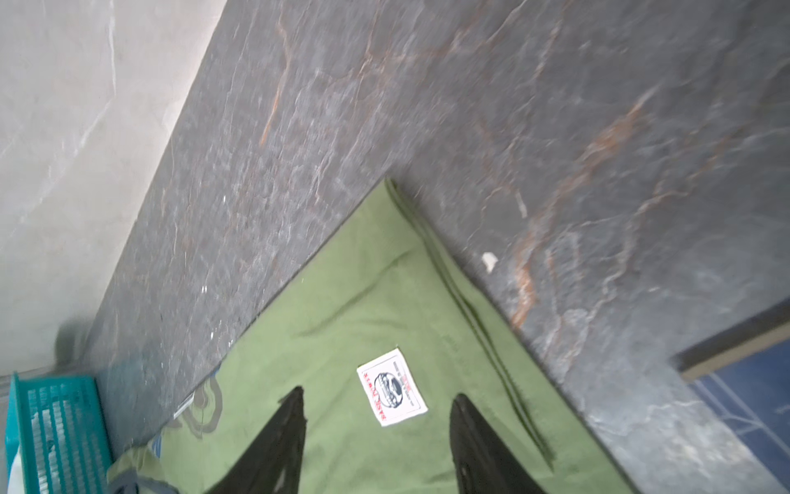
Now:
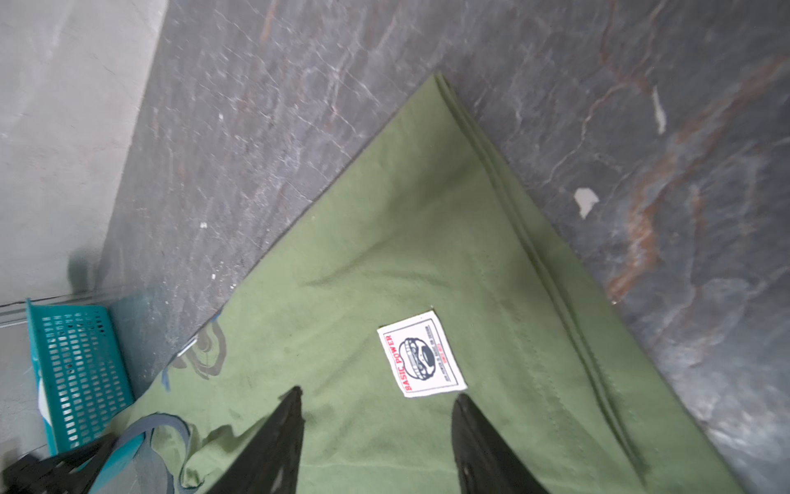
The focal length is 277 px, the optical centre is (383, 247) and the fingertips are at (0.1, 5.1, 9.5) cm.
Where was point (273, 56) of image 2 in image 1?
[270, 156]
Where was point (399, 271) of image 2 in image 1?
[370, 319]
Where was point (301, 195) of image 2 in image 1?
[292, 260]
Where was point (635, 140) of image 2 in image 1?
[512, 222]
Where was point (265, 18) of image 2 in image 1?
[263, 128]
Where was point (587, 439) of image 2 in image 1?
[511, 437]
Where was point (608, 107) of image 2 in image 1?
[494, 201]
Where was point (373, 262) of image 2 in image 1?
[350, 313]
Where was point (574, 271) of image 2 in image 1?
[487, 310]
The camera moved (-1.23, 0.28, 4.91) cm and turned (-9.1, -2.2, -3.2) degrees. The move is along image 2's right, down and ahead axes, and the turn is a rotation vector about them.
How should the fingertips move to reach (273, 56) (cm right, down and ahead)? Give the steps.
Same point in image 1: (270, 156)
Lens distortion: small, but non-square pixels can throw off triangulation
Depth by eye ≈ 20.9 cm
Right of the camera ≈ -8.2 cm
Down from the camera ≈ -13.5 cm
Offset = (right, down, depth) − fingertips = (-8.2, -13.5, 20.9) − (0.1, 5.1, 9.5) = (-8.3, -18.6, 11.4) cm
Would the fingertips close on that exact spot? no
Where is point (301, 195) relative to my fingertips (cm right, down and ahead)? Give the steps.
Same point in image 1: (292, 260)
Lens distortion: small, but non-square pixels can throw off triangulation
Depth by eye ≈ 20.5 cm
Right of the camera ≈ -6.0 cm
Down from the camera ≈ -3.6 cm
Offset = (right, down, depth) − fingertips = (-6.0, -3.6, 20.5) − (0.1, 5.1, 9.5) = (-6.1, -8.7, 11.0) cm
Would the fingertips close on that exact spot? no
